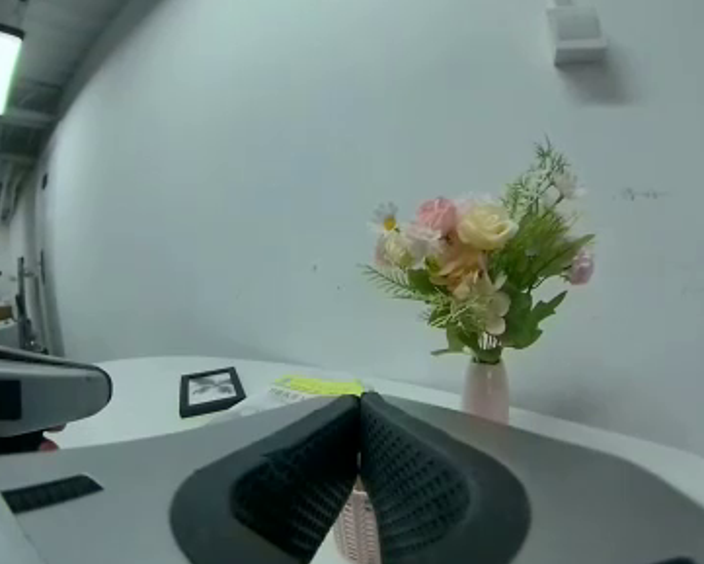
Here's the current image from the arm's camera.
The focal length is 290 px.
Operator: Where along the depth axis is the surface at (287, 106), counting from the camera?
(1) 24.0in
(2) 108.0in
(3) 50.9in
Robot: (1) 24.0in
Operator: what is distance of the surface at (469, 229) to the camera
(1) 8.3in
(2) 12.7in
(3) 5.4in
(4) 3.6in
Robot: (1) 8.3in
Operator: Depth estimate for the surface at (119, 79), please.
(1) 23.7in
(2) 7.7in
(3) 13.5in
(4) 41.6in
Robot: (4) 41.6in
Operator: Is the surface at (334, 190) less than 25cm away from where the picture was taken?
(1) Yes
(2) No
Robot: (2) No
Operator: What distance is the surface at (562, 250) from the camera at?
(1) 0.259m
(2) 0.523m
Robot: (1) 0.259m
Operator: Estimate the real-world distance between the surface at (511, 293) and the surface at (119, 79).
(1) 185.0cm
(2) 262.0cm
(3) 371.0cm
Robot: (1) 185.0cm
